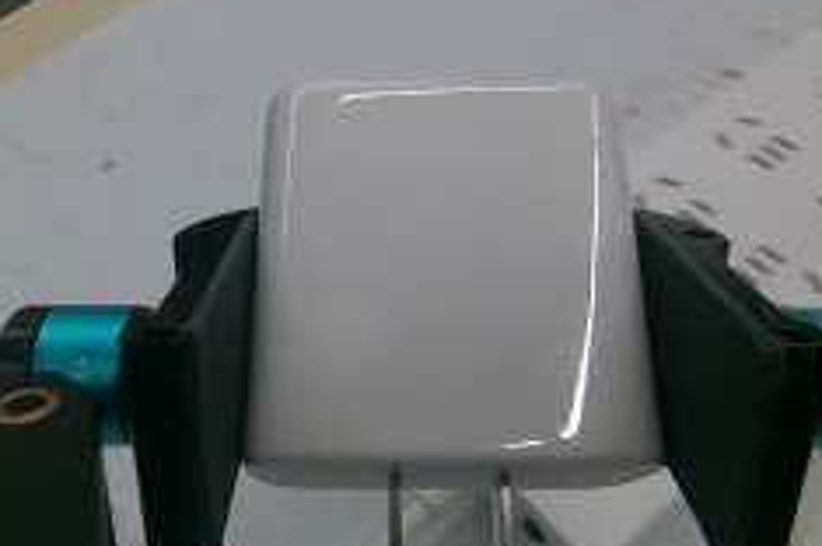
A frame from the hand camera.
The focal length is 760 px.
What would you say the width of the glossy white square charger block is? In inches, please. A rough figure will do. 2
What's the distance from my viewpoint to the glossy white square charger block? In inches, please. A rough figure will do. 4
